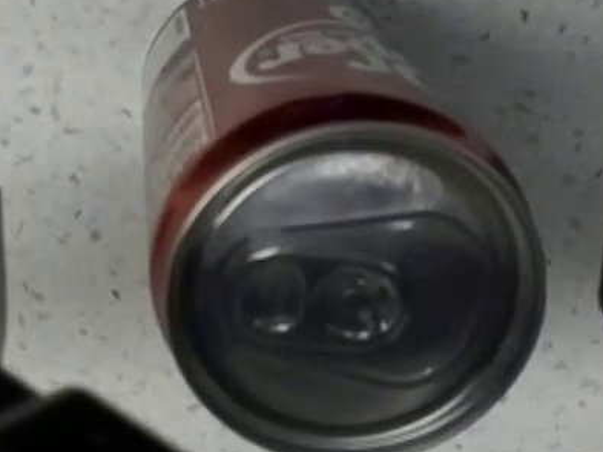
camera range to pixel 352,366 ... 169 millimetres
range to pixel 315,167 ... 157 millimetres
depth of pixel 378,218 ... 160 millimetres
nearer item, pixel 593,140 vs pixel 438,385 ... Pixel 438,385
